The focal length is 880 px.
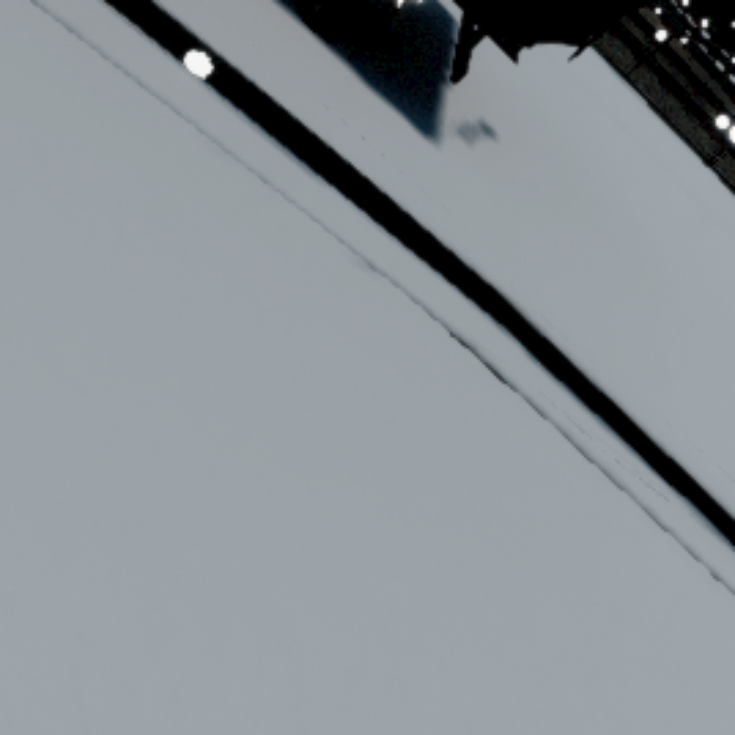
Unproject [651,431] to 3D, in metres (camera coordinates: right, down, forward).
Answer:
(1.96, 0.41, 6.18)

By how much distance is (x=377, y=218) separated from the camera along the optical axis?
18.3 feet

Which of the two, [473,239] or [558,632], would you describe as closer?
[558,632]

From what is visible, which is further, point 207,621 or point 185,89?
point 185,89

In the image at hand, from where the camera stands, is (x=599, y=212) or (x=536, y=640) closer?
(x=536, y=640)

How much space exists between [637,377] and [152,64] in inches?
159

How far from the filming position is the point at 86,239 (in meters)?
3.78

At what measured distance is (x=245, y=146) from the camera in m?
4.90

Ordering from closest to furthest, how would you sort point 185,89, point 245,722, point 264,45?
point 245,722, point 185,89, point 264,45

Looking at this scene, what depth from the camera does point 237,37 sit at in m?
5.01

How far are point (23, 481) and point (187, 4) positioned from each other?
308 cm

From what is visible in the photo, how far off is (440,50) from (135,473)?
549 centimetres

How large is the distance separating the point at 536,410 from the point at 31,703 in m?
3.81

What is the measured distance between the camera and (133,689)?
295cm

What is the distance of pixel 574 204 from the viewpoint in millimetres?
7743

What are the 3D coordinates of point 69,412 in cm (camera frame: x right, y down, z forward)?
(-111, 15, 329)

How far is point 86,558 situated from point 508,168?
5.13 meters

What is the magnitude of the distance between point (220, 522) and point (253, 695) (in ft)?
2.10

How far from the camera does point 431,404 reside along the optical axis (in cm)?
501

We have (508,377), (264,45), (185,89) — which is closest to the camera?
(185,89)

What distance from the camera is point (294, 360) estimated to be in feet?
14.3

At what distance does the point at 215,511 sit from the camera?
11.6 feet

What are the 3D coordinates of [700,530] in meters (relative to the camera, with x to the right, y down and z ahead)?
(2.36, 1.12, 6.40)
